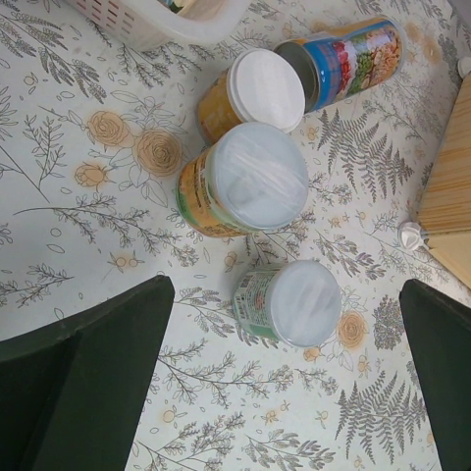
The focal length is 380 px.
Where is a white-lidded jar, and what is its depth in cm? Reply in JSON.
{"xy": [287, 303], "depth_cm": 28.6}
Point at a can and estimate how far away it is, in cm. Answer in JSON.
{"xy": [339, 63], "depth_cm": 34.0}
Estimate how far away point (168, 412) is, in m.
0.30
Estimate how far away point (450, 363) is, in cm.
10.4
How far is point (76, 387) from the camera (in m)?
0.09
